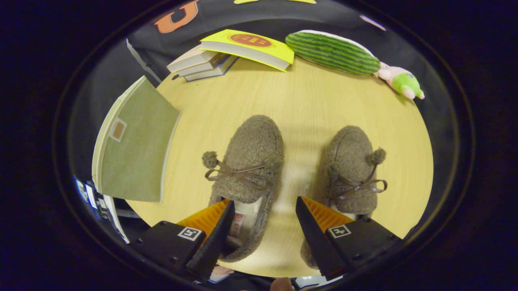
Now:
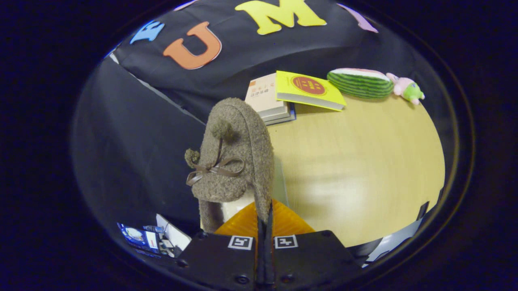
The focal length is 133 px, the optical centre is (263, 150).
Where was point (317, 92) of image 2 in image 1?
[256, 45]
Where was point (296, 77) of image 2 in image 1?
[242, 34]
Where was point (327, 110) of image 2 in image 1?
[266, 69]
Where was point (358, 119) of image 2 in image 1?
[303, 83]
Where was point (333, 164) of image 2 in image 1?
[227, 134]
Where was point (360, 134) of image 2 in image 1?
[295, 100]
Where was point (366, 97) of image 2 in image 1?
[329, 63]
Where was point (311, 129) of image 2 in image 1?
[228, 87]
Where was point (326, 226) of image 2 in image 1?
hidden
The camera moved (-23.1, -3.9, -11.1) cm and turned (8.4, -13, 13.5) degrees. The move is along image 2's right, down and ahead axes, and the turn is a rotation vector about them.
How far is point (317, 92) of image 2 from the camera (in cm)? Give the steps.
Match in image 1: (256, 45)
Lens distortion: too large to triangulate
Estimated depth: about 40.9 cm
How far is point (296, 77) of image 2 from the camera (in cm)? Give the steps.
Match in image 1: (242, 34)
Lens distortion: too large to triangulate
Estimated depth: about 44.8 cm
